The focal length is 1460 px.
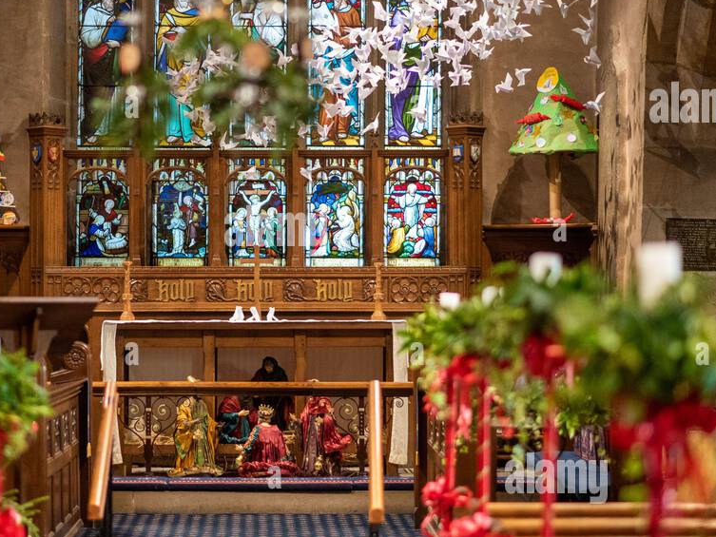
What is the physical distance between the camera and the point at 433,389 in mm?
4966

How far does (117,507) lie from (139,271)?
3.33 m

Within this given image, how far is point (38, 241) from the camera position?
35.2ft

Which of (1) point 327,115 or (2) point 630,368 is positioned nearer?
(2) point 630,368

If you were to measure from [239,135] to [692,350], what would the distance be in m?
8.17

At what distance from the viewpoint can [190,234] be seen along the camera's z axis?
37.1 feet

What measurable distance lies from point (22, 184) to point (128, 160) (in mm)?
962

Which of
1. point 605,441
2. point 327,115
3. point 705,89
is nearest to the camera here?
point 605,441

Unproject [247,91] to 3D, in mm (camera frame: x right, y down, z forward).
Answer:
(-319, -512, 4225)

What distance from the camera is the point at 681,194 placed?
9770mm

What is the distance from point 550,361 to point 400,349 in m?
1.72

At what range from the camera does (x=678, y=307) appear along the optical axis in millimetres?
3115

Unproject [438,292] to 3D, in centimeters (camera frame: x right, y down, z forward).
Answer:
(59, 18, 1083)

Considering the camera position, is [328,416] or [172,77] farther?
[172,77]

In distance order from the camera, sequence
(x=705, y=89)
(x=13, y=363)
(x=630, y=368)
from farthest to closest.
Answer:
(x=705, y=89) → (x=13, y=363) → (x=630, y=368)

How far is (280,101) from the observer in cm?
409

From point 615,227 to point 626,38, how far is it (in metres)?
1.33

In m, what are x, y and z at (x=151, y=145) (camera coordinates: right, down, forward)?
(-0.56, -0.33, 3.96)

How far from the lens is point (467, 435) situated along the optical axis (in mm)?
5219

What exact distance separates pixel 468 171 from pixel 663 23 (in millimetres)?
1920

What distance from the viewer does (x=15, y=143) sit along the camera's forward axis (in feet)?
37.1

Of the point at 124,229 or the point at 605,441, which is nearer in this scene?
the point at 605,441

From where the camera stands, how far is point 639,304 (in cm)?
312
